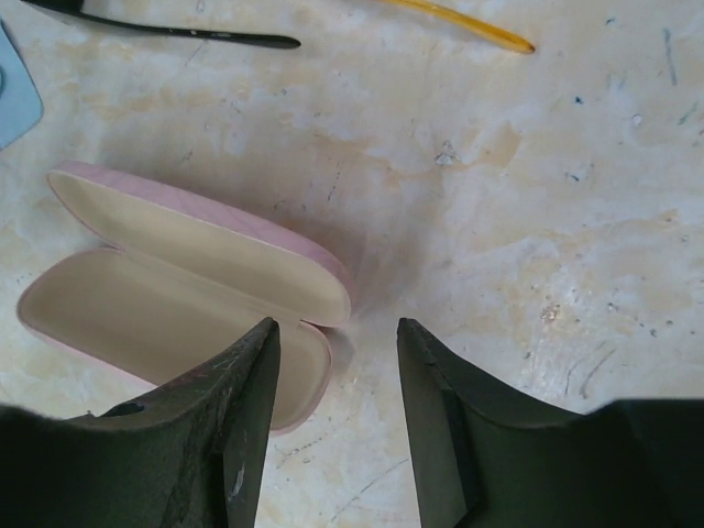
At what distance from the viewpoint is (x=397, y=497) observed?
0.22m

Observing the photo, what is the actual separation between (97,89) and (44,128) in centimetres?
4.3

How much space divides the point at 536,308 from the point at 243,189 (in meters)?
0.16

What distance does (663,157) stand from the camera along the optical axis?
0.608 ft

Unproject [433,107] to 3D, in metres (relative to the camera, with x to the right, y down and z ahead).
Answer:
(0.039, -0.077, 0.205)

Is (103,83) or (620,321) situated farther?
(103,83)

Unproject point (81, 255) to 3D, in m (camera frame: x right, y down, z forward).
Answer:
(-0.150, -0.007, 0.238)

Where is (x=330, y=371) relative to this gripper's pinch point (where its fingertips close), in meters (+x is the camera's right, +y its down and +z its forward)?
(-0.006, 0.029, 0.056)

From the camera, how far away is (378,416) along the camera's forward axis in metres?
0.22

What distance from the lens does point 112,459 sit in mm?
46

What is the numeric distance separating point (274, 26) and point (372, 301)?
150mm

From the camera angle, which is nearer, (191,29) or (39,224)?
(191,29)

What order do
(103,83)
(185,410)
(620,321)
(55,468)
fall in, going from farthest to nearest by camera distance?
1. (103,83)
2. (620,321)
3. (185,410)
4. (55,468)

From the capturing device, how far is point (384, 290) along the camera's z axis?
21.6 cm

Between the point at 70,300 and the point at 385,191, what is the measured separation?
0.17 m

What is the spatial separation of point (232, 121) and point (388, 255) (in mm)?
109

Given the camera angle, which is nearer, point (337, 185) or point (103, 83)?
point (337, 185)

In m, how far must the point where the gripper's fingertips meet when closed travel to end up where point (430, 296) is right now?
0.07

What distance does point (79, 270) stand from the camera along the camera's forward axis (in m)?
0.23

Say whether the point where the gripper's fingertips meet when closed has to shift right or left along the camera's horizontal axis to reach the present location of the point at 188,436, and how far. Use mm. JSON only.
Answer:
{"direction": "left", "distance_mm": 19}

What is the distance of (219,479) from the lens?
0.246ft

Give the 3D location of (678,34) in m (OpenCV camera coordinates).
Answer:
(0.139, -0.099, 0.182)

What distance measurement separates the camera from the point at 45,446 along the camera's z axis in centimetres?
3.7

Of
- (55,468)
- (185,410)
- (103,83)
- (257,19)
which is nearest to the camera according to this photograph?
(55,468)

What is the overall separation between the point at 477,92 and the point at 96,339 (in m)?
0.21

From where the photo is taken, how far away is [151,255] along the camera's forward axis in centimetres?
24.0

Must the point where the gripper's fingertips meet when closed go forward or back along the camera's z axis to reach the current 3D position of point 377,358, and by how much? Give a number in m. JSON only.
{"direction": "forward", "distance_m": 0.070}
